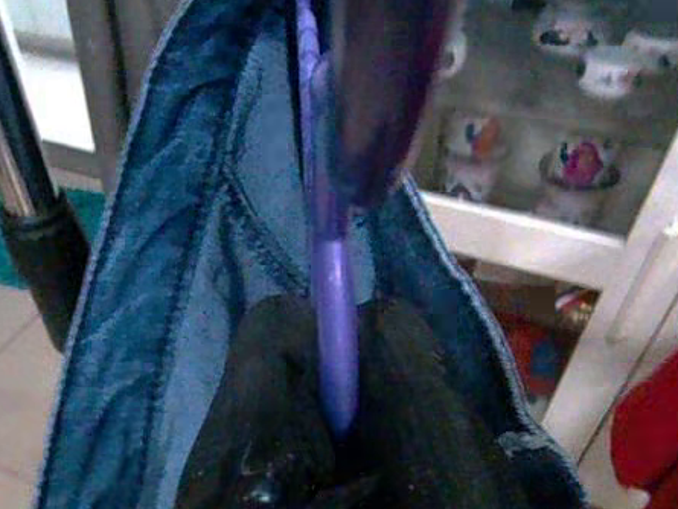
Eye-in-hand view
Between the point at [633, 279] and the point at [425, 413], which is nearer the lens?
the point at [425, 413]
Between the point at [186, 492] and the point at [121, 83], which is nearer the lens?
the point at [186, 492]
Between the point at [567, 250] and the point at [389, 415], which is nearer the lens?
the point at [389, 415]
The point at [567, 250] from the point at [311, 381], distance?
0.603 m
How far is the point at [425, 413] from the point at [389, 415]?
0.004 m
